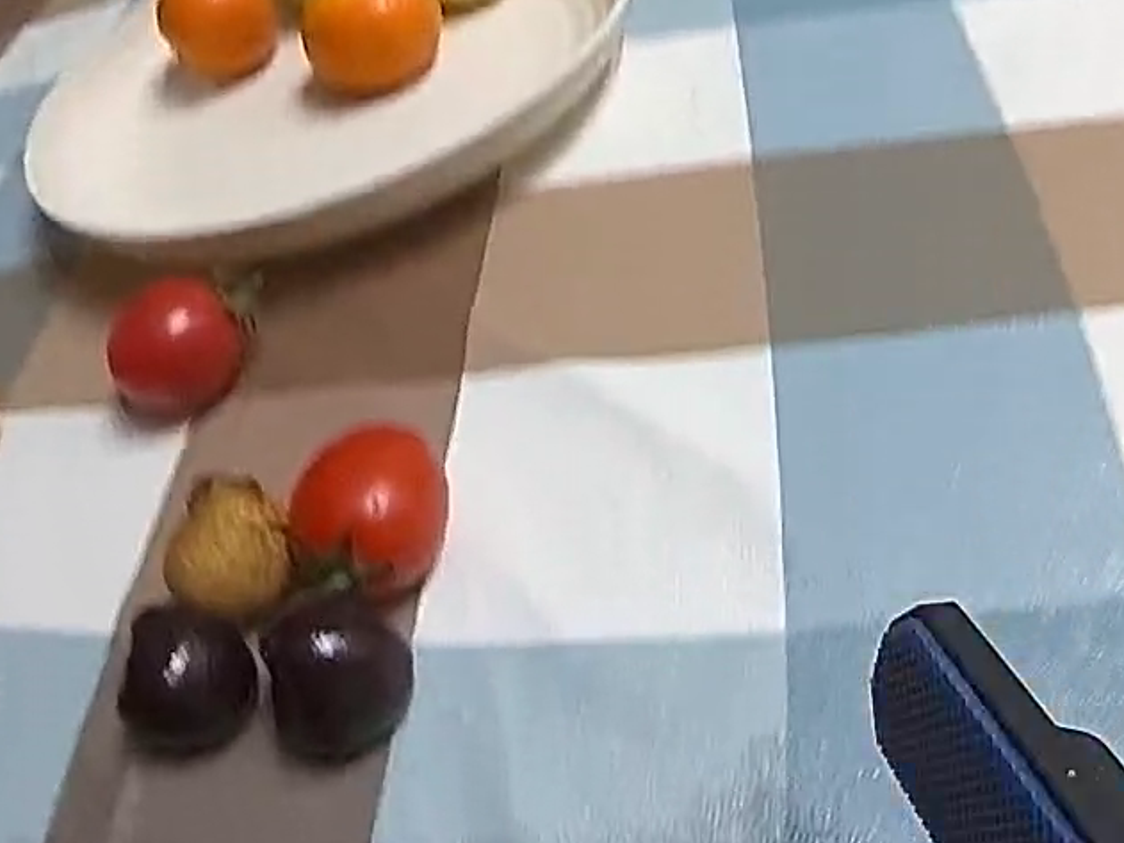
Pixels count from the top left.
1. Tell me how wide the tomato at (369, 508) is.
From the image, the width of the tomato at (369, 508) is estimated at 0.028 meters.
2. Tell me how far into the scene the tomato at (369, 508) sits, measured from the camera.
Along the camera's viewing axis, the tomato at (369, 508) is 0.187 meters out.
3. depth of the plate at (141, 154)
The distance between the camera and the plate at (141, 154) comes out to 0.349 meters.
